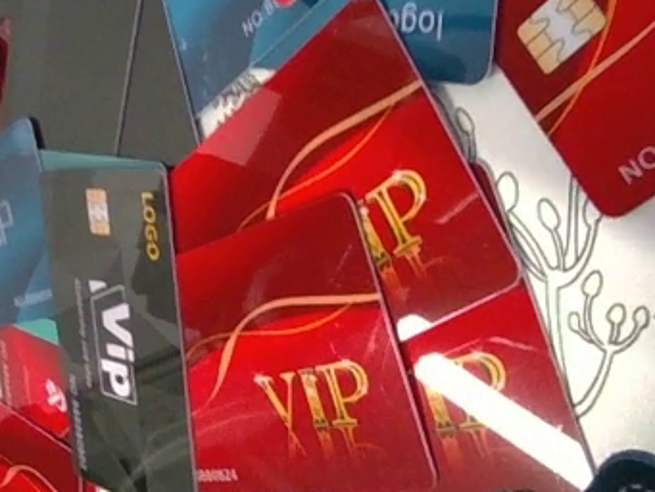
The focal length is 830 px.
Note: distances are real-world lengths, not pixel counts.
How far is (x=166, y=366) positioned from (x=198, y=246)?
0.106 ft

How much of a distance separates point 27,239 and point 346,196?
0.12 m

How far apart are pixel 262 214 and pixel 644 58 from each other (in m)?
0.07

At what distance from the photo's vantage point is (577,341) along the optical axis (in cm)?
12.5

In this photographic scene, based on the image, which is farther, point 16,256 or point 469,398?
point 16,256

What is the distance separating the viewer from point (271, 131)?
15.6 centimetres

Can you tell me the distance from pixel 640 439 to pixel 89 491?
15.7 cm

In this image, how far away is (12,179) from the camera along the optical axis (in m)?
0.22

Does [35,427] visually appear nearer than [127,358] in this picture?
No

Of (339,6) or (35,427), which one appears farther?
(35,427)

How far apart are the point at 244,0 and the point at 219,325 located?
6.6 centimetres

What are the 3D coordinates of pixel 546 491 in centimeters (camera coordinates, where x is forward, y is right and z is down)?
(13.2, 3.3, 3.8)

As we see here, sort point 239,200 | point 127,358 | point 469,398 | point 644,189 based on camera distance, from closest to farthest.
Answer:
1. point 644,189
2. point 469,398
3. point 239,200
4. point 127,358

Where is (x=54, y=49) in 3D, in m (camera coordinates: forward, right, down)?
(0.203, -0.070, -0.050)

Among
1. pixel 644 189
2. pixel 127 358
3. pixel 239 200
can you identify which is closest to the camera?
pixel 644 189

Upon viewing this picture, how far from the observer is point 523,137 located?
0.413ft

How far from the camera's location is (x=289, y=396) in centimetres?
16.4

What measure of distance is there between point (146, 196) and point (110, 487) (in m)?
0.08

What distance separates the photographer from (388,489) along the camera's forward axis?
0.15 metres

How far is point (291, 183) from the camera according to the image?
155 millimetres

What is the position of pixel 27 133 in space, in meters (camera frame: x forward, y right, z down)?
(0.215, -0.081, -0.030)

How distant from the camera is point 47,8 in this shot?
0.667ft

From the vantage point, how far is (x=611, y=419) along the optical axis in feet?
0.40
